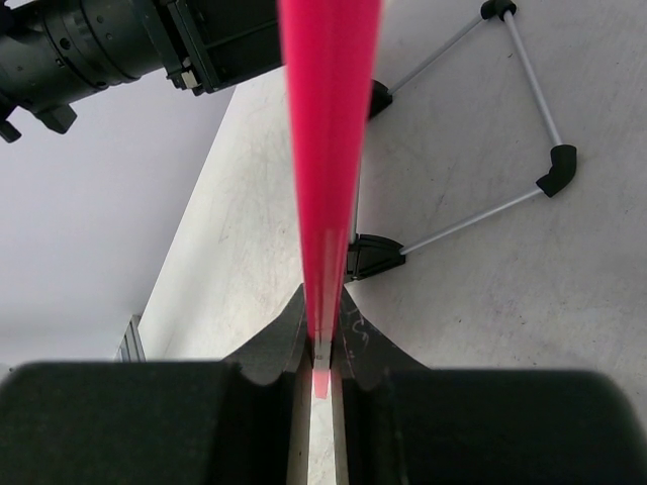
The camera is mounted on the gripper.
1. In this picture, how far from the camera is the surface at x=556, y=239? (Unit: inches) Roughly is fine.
Somewhere near 7 in.
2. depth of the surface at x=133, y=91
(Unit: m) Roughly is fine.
Roughly 0.70 m from the viewpoint.
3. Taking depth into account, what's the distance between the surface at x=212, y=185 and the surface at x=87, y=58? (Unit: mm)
It's about 432 mm.
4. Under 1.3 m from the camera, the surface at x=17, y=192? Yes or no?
Yes.
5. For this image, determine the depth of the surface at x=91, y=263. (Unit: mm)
Maybe 741 mm.
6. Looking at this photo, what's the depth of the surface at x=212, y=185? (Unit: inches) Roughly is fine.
About 26 in from the camera.
